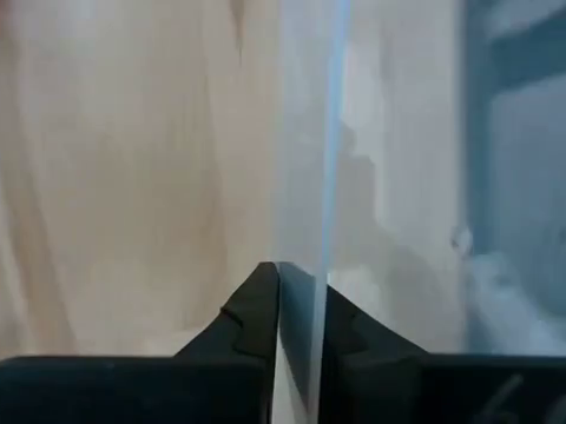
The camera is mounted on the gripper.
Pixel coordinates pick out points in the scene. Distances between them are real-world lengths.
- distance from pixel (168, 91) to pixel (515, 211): 19.5cm
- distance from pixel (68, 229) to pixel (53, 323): 4.3cm
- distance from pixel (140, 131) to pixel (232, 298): 11.0cm
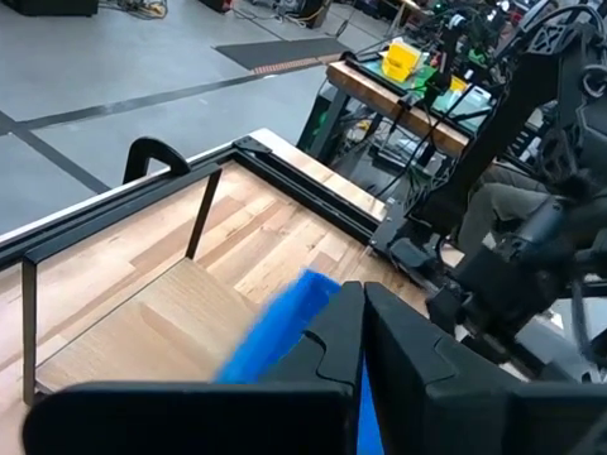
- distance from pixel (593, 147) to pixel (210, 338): 40.1cm
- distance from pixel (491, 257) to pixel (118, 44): 326.8cm
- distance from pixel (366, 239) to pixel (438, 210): 13.9cm
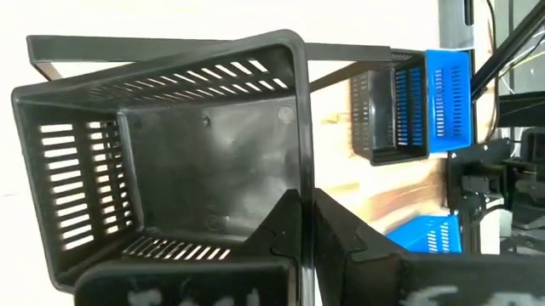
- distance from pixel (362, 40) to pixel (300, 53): 37.6cm
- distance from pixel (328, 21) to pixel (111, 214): 35.8cm
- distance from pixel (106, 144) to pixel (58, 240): 6.8cm
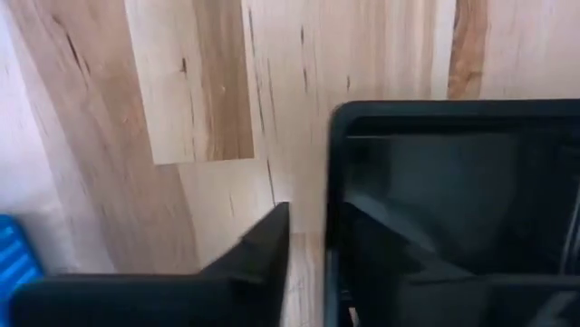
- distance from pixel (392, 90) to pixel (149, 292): 12.9cm
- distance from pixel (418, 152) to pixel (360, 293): 6.3cm
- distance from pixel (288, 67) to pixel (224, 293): 11.0cm
